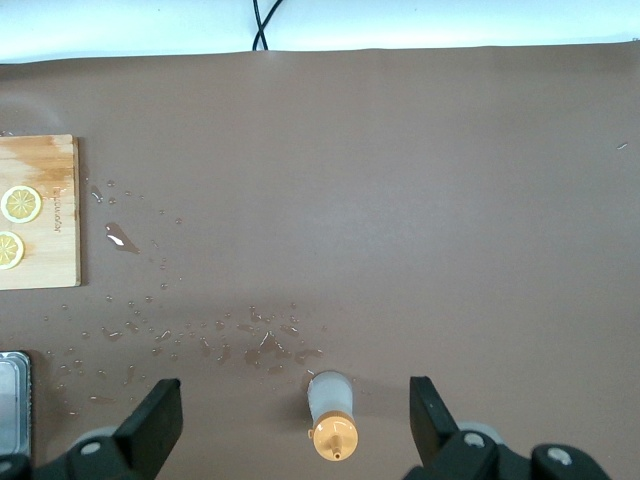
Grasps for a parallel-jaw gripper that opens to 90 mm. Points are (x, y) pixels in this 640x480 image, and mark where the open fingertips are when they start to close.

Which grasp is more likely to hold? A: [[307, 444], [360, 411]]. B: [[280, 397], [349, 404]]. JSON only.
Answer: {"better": "A", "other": "slips"}

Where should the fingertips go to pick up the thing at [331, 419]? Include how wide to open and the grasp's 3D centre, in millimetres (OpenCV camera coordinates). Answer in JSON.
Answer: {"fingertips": [[301, 431], [363, 422]], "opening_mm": 77, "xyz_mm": [12, 228, 474]}

